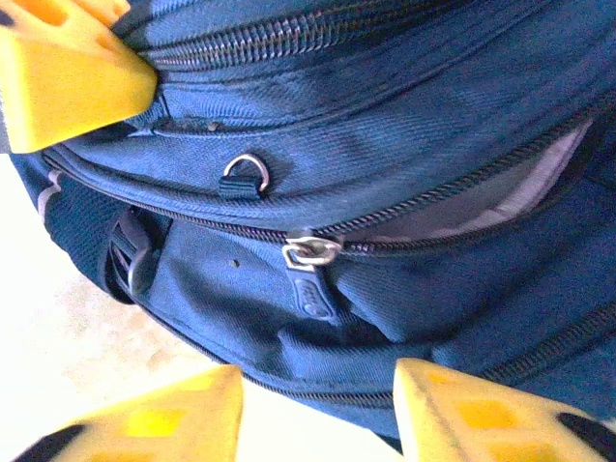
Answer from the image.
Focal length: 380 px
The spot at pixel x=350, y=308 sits 12.4 centimeters from the camera.
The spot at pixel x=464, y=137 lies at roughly 9.0 centimeters from the camera.
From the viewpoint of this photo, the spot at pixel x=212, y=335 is 15.6 centimeters away.
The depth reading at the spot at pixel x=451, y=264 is 12.3 centimeters.
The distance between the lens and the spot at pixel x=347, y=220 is 10.0 centimeters.
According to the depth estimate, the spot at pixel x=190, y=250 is 16.5 centimeters from the camera.
